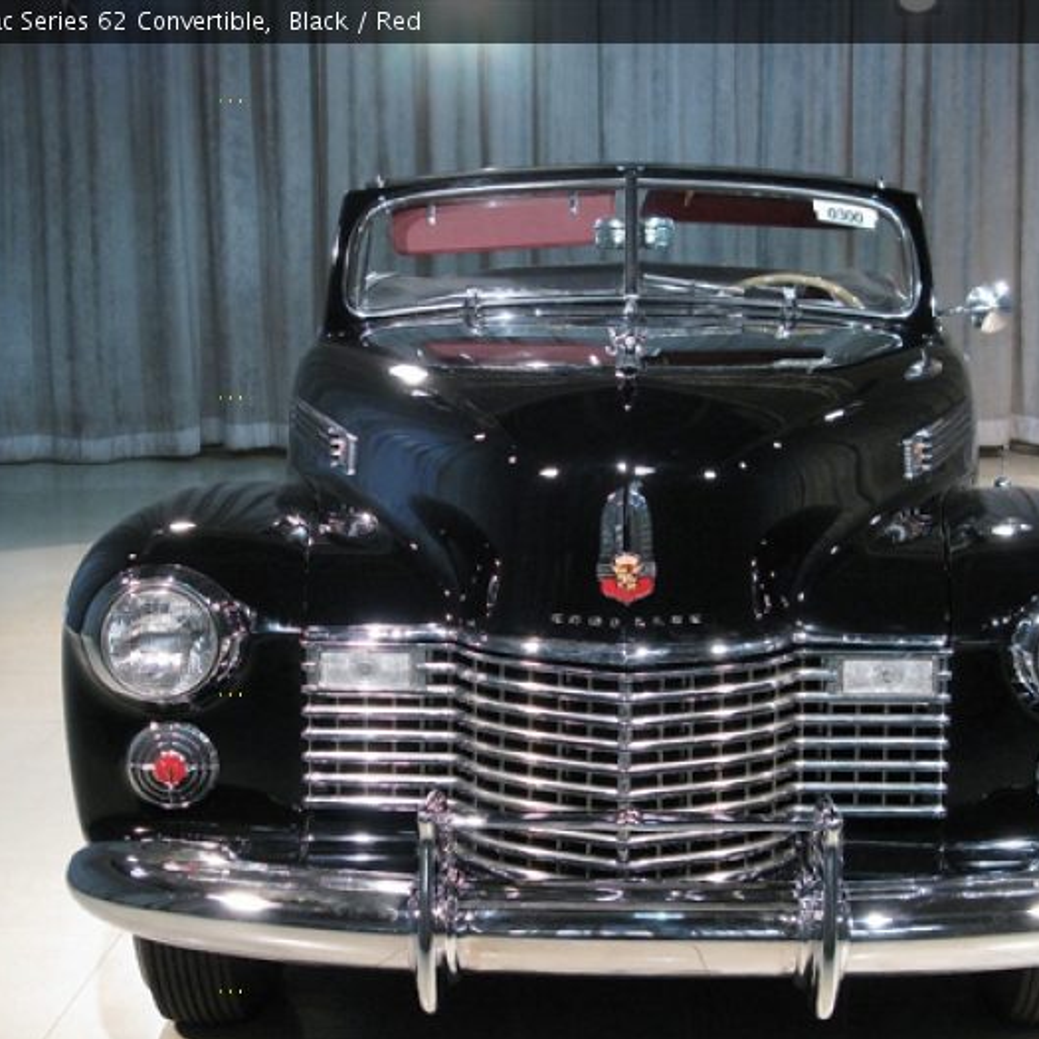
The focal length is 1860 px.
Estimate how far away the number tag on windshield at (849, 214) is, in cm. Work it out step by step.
Opposite edges: (812, 210), (879, 219)
Physical size ≈ 14.1 cm
Size in the image = √((879 - 812)² + (219 - 210)²) = 68 px
Depth = focal length × physical size / size in the image = 1860 × 14.1 / 68 = 385.7 cm
